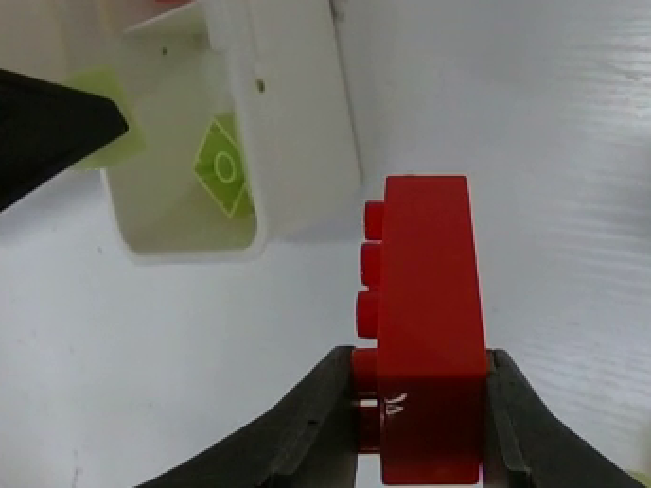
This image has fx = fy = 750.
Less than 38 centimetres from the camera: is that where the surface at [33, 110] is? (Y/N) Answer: Y.
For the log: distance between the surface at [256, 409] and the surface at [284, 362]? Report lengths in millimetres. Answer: Approximately 42 millimetres.
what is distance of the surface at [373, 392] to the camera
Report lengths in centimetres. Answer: Approximately 13.5 centimetres.
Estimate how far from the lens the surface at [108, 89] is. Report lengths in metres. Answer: Approximately 0.297 metres.
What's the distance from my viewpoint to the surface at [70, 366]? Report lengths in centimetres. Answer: Approximately 53.5 centimetres.
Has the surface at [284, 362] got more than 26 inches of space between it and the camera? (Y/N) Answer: N.
